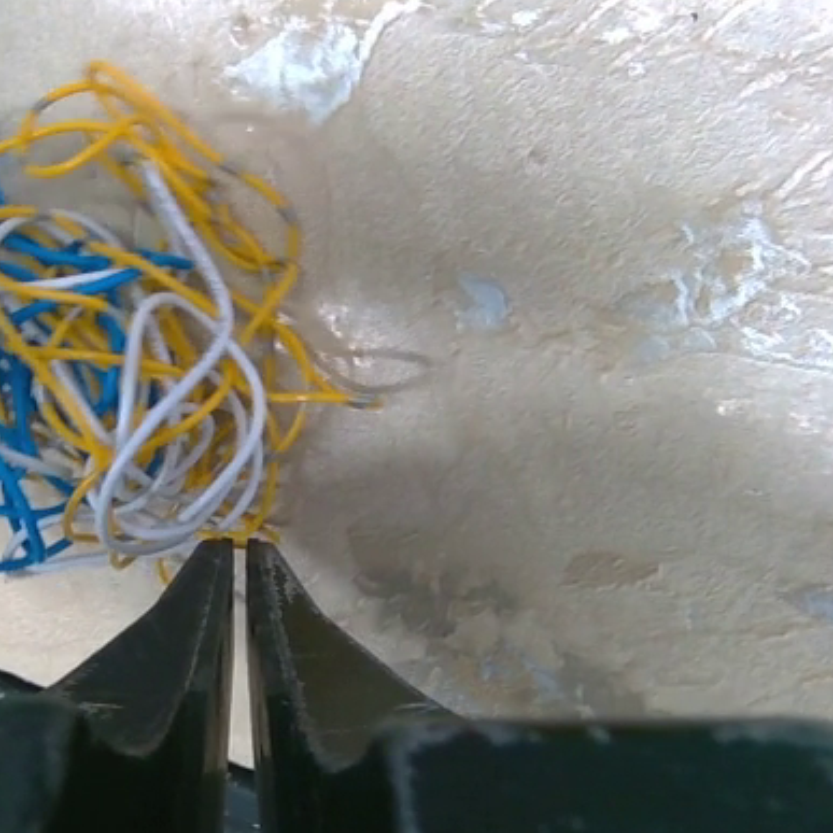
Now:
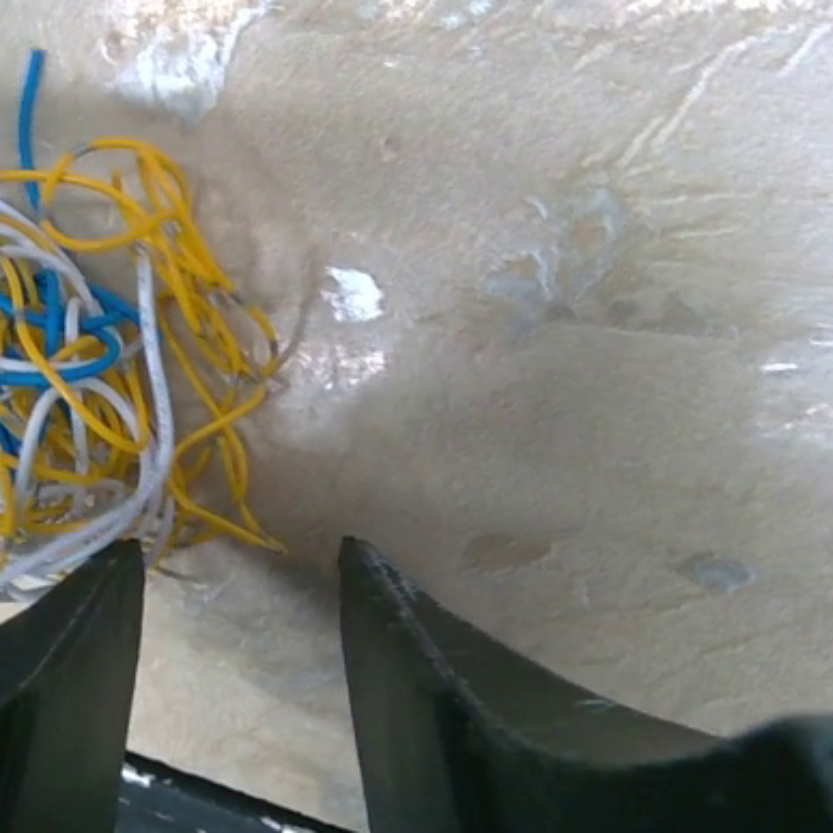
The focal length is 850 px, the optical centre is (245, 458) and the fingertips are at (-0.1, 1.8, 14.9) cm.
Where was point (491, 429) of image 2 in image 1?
[609, 449]
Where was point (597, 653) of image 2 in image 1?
[694, 674]
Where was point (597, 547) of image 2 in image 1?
[706, 571]
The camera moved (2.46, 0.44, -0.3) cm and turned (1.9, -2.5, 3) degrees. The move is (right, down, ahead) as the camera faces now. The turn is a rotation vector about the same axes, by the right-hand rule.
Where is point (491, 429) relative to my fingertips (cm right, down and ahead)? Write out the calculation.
In image 1: (609, 449)
Lens distortion: small
Without the rotation = (609, 449) rotated by (-1.9, 2.5, -3) degrees = (653, 457)
Parallax in x = 653 - 491 = 162 px
Pixels from centre = 653 - 245 = 408 px
Depth = (focal length · move right - pixels from centre · move ahead) / parallax = (850 · 2.46 - 408 · (-0.3)) / 162 = (2091 - (-122.4)) / 162 = 2213.4 / 162 = 13.7 cm
Right of the camera = (x - centre x) · depth / focal length = (491 - 245) · 13.7 / 850 = 4.0 cm
Down from the camera = (y - centre y) · depth / focal length = (429 - 458) · 13.7 / 850 = -0.5 cm
From the fingertips = (right, down, depth) - fingertips = (4.0, -0.5, 13.7) - (-0.1, 1.8, 14.9) = (4.1, -2.3, -1.2) cm
Between the fingers? no
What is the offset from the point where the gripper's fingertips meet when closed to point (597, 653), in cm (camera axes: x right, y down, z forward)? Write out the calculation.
In image 1: (694, 674)
Lens distortion: small
Without the rotation = (694, 674) rotated by (-1.9, 2.5, -3) degrees = (759, 684)
Parallax in x = 759 - 597 = 162 px
Pixels from centre = 759 - 245 = 514 px
Depth = (focal length · move right - pixels from centre · move ahead) / parallax = (850 · 2.46 - 514 · (-0.3)) / 162 = (2091 - (-154.2)) / 162 = 2245.2 / 162 = 13.9 cm
Right of the camera = (x - centre x) · depth / focal length = (597 - 245) · 13.9 / 850 = 5.8 cm
Down from the camera = (y - centre y) · depth / focal length = (653 - 458) · 13.9 / 850 = 3.2 cm
From the fingertips = (right, down, depth) - fingertips = (5.8, 3.2, 13.9) - (-0.1, 1.8, 14.9) = (5.9, 1.4, -1.0) cm
Between the fingers? no
